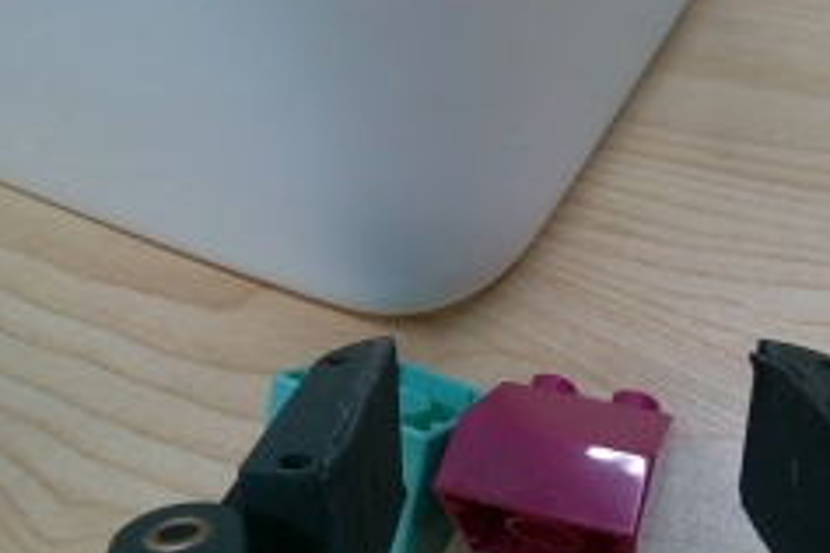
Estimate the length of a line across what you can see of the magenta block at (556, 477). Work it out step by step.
Actual size ≈ 2.8 cm
Edges: (447, 455), (646, 495)
Size in the image = √((646 - 447)² + (495 - 455)²) = 203 px
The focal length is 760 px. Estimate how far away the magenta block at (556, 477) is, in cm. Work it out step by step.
Distance = focal length × actual size / size in the image = 760 × 2.8 / 203 = 10.5 cm
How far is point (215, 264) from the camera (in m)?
0.17
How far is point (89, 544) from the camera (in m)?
0.15
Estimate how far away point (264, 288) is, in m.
0.18
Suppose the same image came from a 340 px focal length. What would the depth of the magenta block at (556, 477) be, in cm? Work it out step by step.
Distance = focal length × actual size / size in the image = 340 × 2.8 / 203 = 4.7 cm
